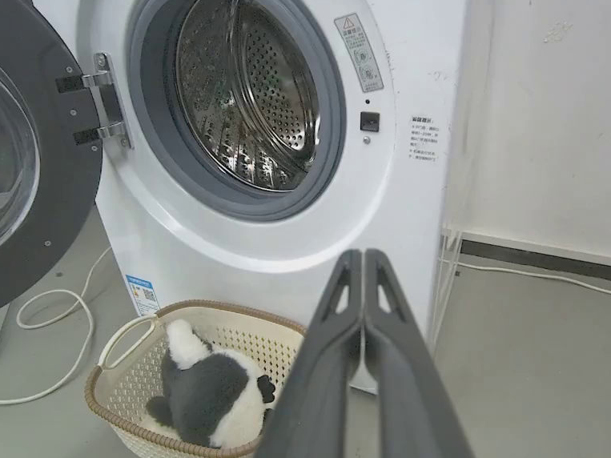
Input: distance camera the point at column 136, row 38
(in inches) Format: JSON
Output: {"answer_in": 22.1}
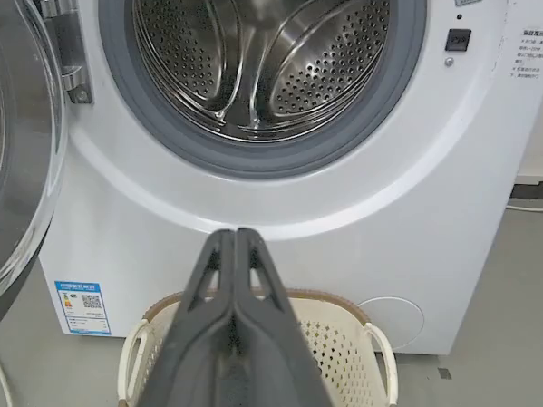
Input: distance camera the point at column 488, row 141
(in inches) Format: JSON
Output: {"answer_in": 19.7}
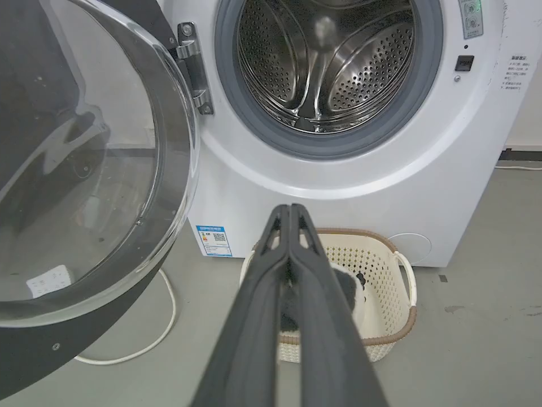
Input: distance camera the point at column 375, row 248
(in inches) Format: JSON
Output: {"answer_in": 22.5}
